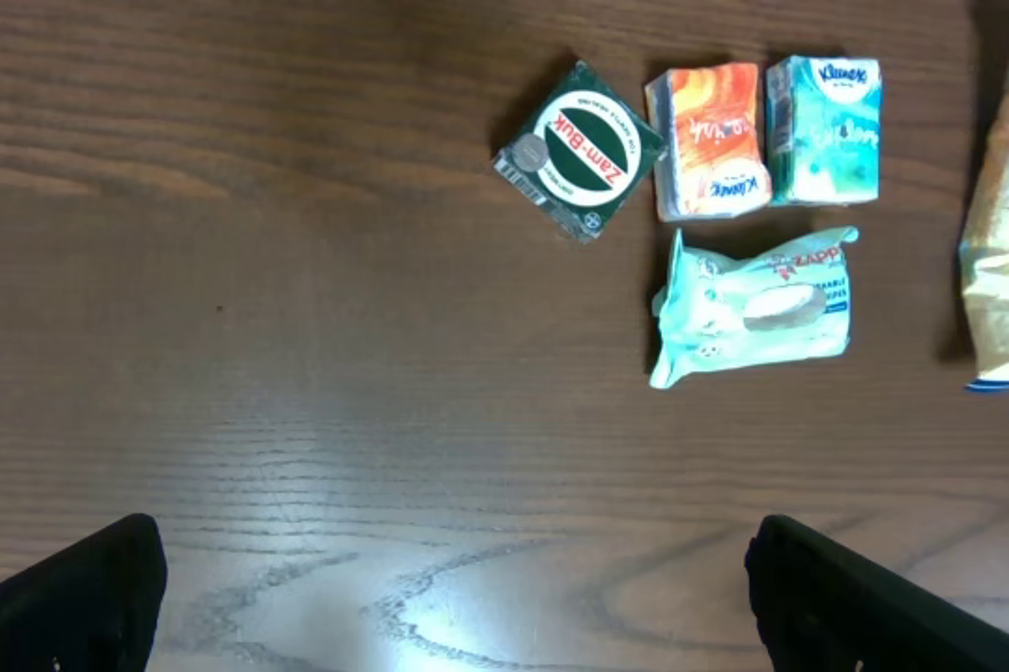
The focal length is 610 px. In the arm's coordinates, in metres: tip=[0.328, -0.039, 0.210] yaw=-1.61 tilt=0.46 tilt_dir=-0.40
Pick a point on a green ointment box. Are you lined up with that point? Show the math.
Green ointment box: pixel (585, 150)
Where the gripper would land: (373, 391)
Offset right in the image ≈ 0.099 m
Offset up in the image ≈ 0.121 m
Image right, in the arm's axes = (cos(yaw), sin(yaw)) = (cos(-1.61), sin(-1.61)) = (-0.039, -0.999)
Image up, in the arm's axes = (-sin(yaw), cos(yaw)) = (0.999, -0.039)
Move = offset right × image right + offset up × image up = 0.099 × (-0.039, -0.999) + 0.121 × (0.999, -0.039) = (0.117, -0.104) m
Goal = tip + move = (0.328, -0.039) + (0.117, -0.104) = (0.445, -0.143) m
Length of the move = √(0.117² + (-0.104)²) = 0.157 m
Lined up (within 0.02 m)? 0.157 ≥ 0.02, so no
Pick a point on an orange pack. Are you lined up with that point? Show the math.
Orange pack: pixel (701, 101)
Where the gripper would land: (373, 391)
Offset right in the image ≈ 0.156 m
Offset up in the image ≈ 0.146 m
Image right, in the arm's axes = (cos(yaw), sin(yaw)) = (cos(-1.61), sin(-1.61)) = (-0.039, -0.999)
Image up, in the arm's axes = (-sin(yaw), cos(yaw)) = (0.999, -0.039)
Move = offset right × image right + offset up × image up = 0.156 × (-0.039, -0.999) + 0.146 × (0.999, -0.039) = (0.140, -0.162) m
Goal = tip + move = (0.328, -0.039) + (0.140, -0.162) = (0.468, -0.201) m
Length of the move = √(0.140² + (-0.162)²) = 0.214 m
Lined up (within 0.02 m)? 0.214 ≥ 0.02, so no
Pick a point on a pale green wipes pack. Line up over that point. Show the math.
Pale green wipes pack: pixel (755, 310)
Where the gripper would land: (373, 391)
Offset right in the image ≈ 0.186 m
Offset up in the image ≈ 0.044 m
Image right, in the arm's axes = (cos(yaw), sin(yaw)) = (cos(-1.61), sin(-1.61)) = (-0.039, -0.999)
Image up, in the arm's axes = (-sin(yaw), cos(yaw)) = (0.999, -0.039)
Move = offset right × image right + offset up × image up = 0.186 × (-0.039, -0.999) + 0.044 × (0.999, -0.039) = (0.037, -0.188) m
Goal = tip + move = (0.328, -0.039) + (0.037, -0.188) = (0.365, -0.227) m
Length of the move = √(0.037² + (-0.188)²) = 0.192 m
Lined up before the move (within 0.02 m)? 0.192 ≥ 0.02, so no
